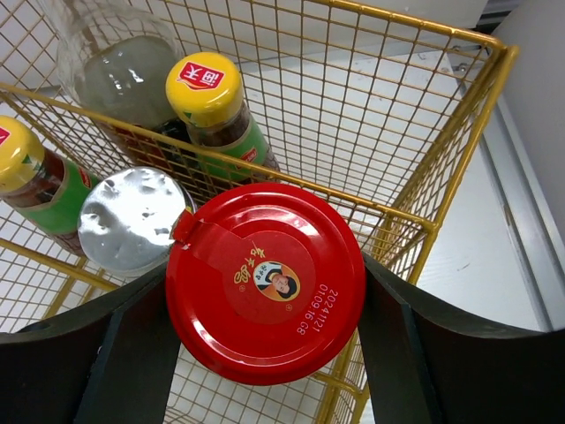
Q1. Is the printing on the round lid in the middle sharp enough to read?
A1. Yes, mostly clear and legible.

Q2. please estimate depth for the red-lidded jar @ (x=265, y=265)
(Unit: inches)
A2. ~4.4 in

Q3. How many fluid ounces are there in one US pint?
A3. One US pint is 16 US fluid ounces.

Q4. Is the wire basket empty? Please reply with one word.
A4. No

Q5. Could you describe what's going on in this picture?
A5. A black gripper is holding a container with a shiny red lid above a gold wire basket rack. Other containers sit in the rack, including two with yellow caps and one with a silver top. A pale surface shows through and beside the wire mesh.

